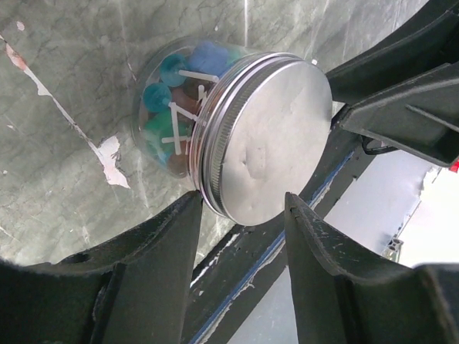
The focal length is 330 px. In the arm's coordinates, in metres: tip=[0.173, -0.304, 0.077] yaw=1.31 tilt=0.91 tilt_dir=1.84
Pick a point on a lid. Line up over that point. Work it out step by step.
Lid: pixel (266, 135)
Where the gripper would land: (241, 200)
Gap right in the picture ≈ 0.013 m
Gap up in the picture ≈ 0.028 m
Picture right, in the arm's axes = (cos(yaw), sin(yaw)) = (cos(1.31), sin(1.31)) = (0.258, 0.966)
Picture up, in the arm's axes = (-sin(yaw), cos(yaw)) = (-0.966, 0.258)
Move = gap right × picture right + gap up × picture up = 0.013 × (0.258, 0.966) + 0.028 × (-0.966, 0.258) = (-0.024, 0.020) m
Target = tip + move = (0.173, -0.304) + (-0.024, 0.020) = (0.149, -0.284) m
Distance to move = √((-0.024)² + 0.020²) = 0.031 m
Lined up already (within 0.02 m)? 0.031 ≥ 0.02, so no
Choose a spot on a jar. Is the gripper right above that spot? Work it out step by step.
Jar: pixel (232, 101)
Where the gripper would land: (241, 200)
Gap right in the picture ≈ -0.002 m
Gap up in the picture ≈ 0.045 m
Picture right, in the arm's axes = (cos(yaw), sin(yaw)) = (cos(1.31), sin(1.31)) = (0.258, 0.966)
Picture up, in the arm's axes = (-sin(yaw), cos(yaw)) = (-0.966, 0.258)
Move = gap right × picture right + gap up × picture up = -0.002 × (0.258, 0.966) + 0.045 × (-0.966, 0.258) = (-0.044, 0.010) m
Target = tip + move = (0.173, -0.304) + (-0.044, 0.010) = (0.129, -0.294) m
Distance to move = √((-0.044)² + 0.010²) = 0.045 m
Lined up (within 0.02 m)? 0.045 ≥ 0.02, so no
